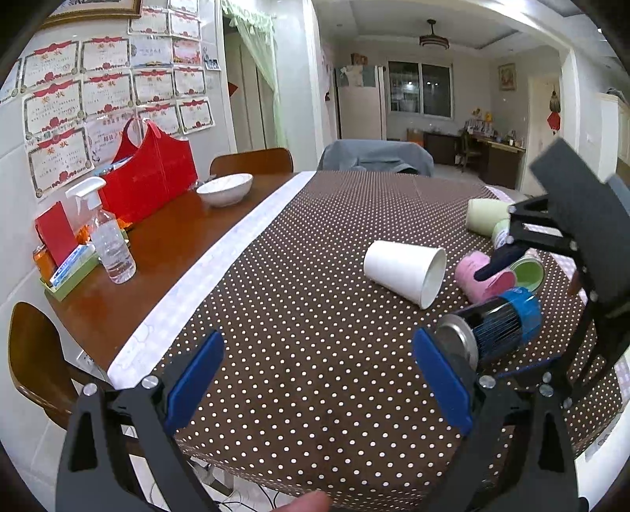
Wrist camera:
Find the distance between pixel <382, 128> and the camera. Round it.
323 cm.
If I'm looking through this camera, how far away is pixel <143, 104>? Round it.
It's about 69 cm away.
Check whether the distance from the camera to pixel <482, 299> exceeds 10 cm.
Yes.
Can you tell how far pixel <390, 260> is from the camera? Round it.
Somewhere near 27 cm.
